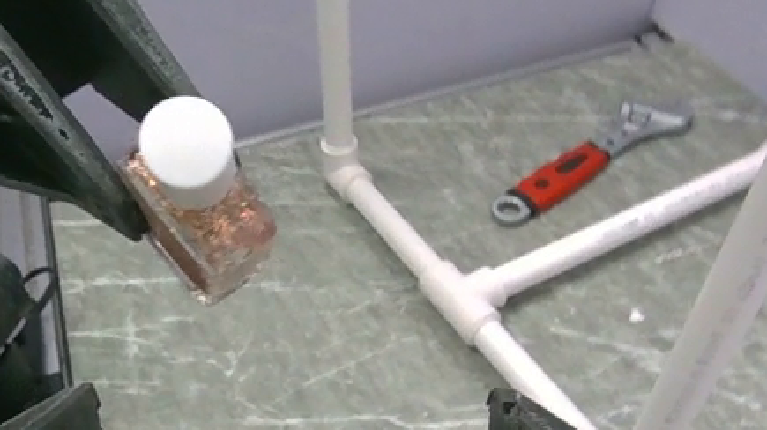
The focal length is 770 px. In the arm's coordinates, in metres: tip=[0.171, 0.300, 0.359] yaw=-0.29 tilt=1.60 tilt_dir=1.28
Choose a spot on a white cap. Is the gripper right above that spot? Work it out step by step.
White cap: at (186, 138)
Going straight down, the gripper lands: below the picture
Gap right in the picture ≈ -0.012 m
Gap up in the picture ≈ 0.020 m
Picture right, in the arm's axes = (cos(yaw), sin(yaw)) = (cos(-0.29), sin(-0.29)) = (0.958, -0.286)
Picture up, in the arm's axes = (-sin(yaw), cos(yaw)) = (0.286, 0.958)
Move = gap right * picture right + gap up * picture up = -0.012 * (0.958, -0.286) + 0.020 * (0.286, 0.958) = (-0.006, 0.023) m
New position = tip + move = (0.171, 0.300) + (-0.006, 0.023) = (0.165, 0.323) m
Length of the move = sqrt((-0.006)^2 + 0.023^2) = 0.024 m
Lined up (within 0.02 m)? 0.024 >= 0.02, so no
